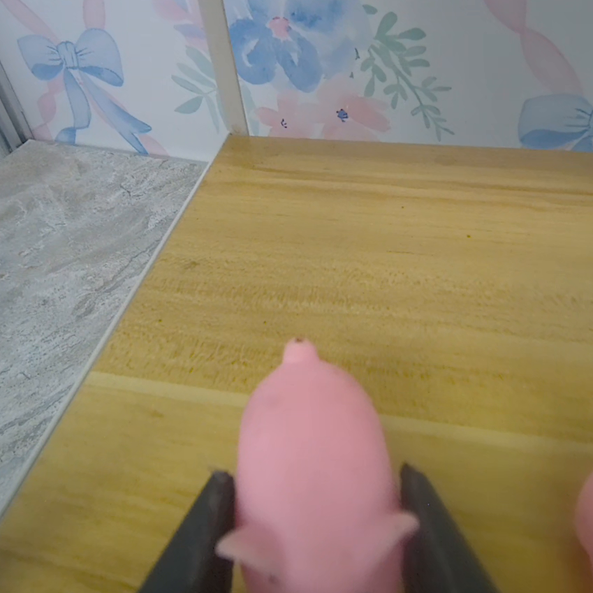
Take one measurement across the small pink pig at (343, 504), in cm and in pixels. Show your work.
Actual size ≈ 3.2 cm
Opposite edges: (236, 483), (416, 519)
Size in the image = √((416 − 236)² + (519 − 483)²) = 184 px
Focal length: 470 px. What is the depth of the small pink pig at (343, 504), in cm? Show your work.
Depth = focal length × actual size ÷ size in the image = 470 × 3.2 ÷ 184 = 8.2 cm
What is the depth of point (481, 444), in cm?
12.4
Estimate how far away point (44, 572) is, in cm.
10.8
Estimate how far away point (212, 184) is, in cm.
21.8
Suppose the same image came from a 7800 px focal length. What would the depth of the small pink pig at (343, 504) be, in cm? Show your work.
Depth = focal length × actual size ÷ size in the image = 7800 × 3.2 ÷ 184 = 135.7 cm
